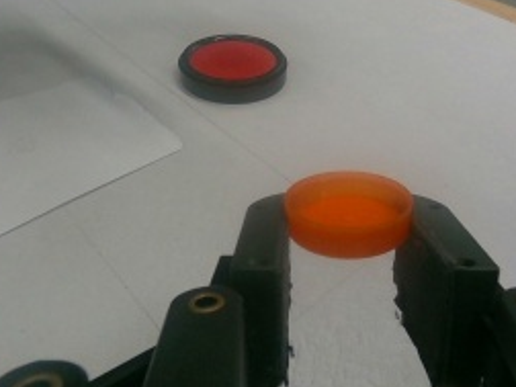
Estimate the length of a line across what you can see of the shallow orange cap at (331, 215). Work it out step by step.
Real size ≈ 2.6 cm
Opposite edges: (287, 215), (410, 215)
Size in the image = 410 − 287 = 123 px
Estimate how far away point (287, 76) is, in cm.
29.8
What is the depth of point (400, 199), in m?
0.105
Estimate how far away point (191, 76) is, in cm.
26.7
